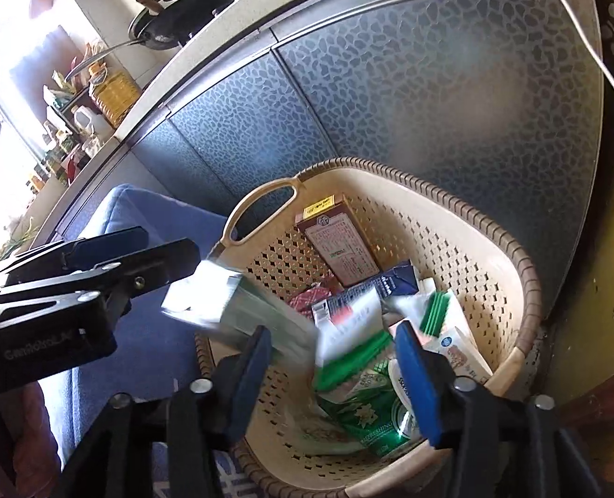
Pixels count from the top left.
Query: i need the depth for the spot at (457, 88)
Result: 9.5 inches
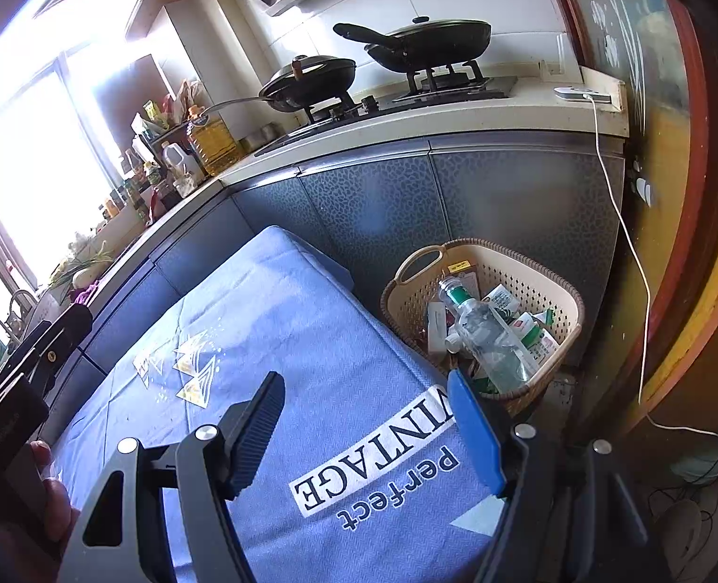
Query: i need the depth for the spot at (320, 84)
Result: 26.7 inches
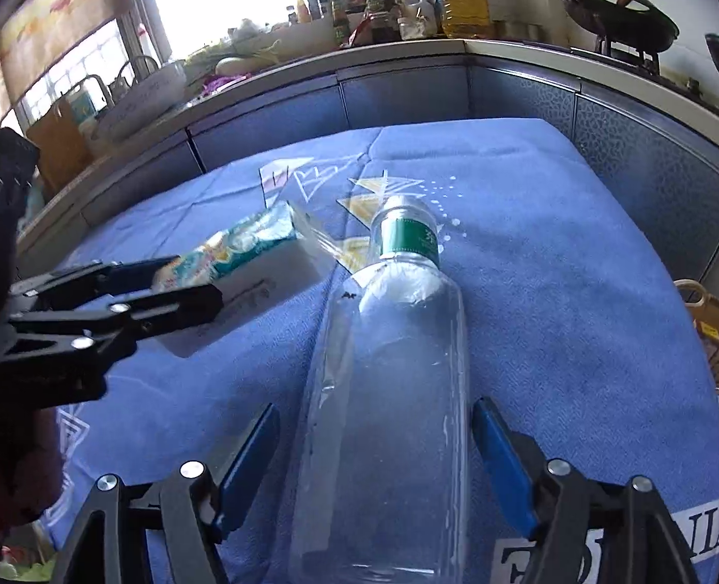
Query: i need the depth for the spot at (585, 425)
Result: 4.8 inches
